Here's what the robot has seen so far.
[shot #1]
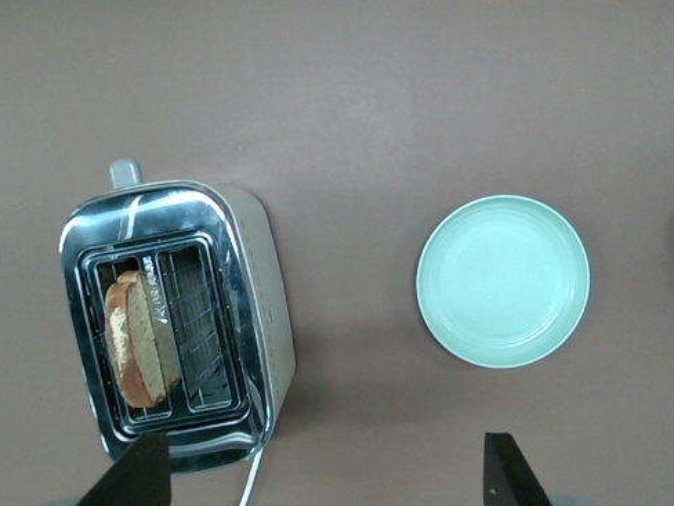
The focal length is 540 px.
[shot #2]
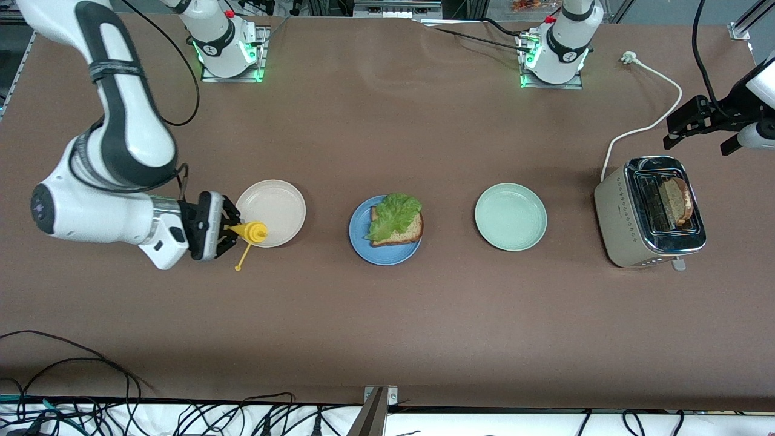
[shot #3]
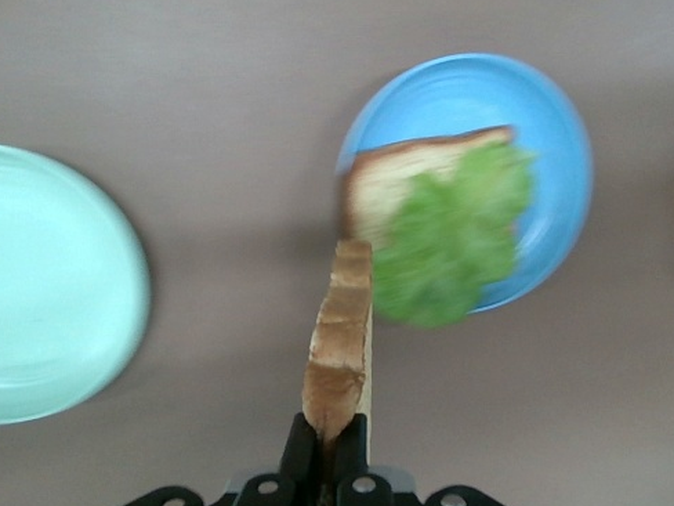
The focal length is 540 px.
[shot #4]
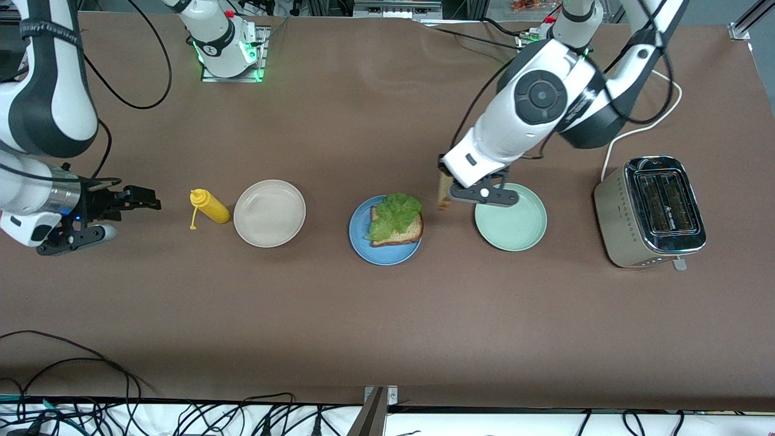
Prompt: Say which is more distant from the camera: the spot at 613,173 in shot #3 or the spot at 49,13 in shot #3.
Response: spot at 613,173 in shot #3

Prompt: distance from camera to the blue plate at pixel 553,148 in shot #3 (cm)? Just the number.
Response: 41.6

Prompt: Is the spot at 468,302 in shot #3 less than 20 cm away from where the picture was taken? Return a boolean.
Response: False

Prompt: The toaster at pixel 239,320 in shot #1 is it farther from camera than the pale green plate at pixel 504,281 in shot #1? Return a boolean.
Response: False

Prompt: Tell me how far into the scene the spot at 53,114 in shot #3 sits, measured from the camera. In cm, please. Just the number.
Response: 37.8

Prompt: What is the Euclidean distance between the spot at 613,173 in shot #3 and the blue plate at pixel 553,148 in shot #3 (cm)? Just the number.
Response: 6.4

